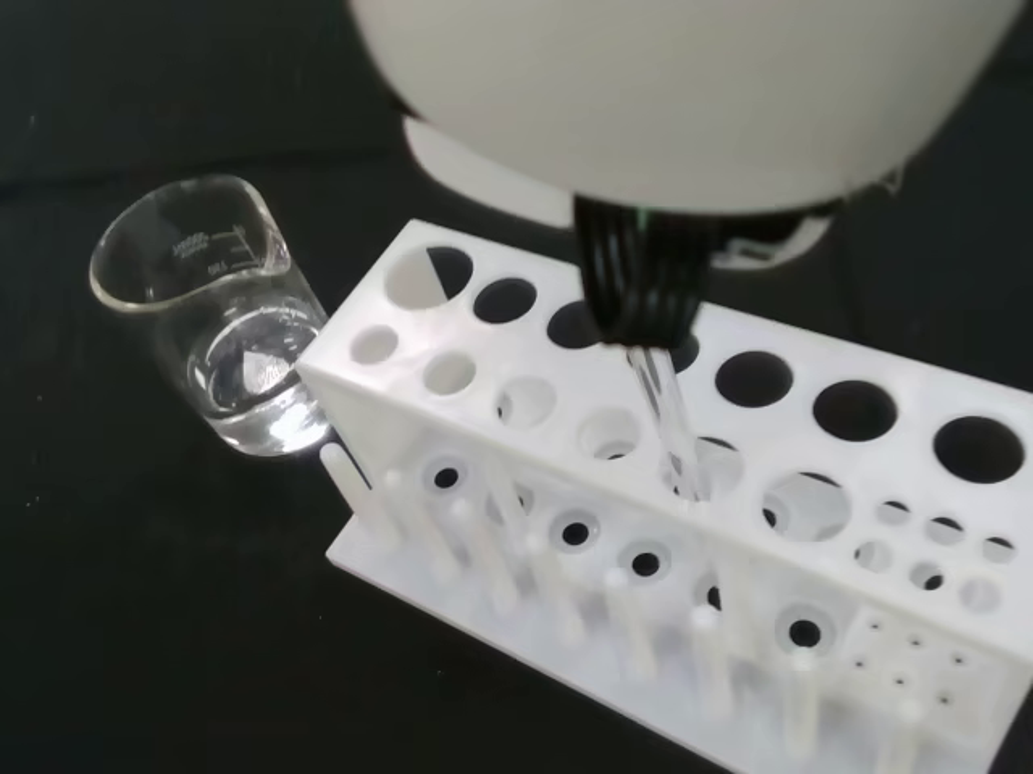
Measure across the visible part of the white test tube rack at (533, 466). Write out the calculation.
True span: about 13.6 cm
Edges: (613, 706), (725, 308)
Span in pixels = sqrt((725 - 613)^2 + (706 - 308)^2) = 413 px
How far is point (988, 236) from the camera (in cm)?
41.0
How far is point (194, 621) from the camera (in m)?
0.379
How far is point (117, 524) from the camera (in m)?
0.415
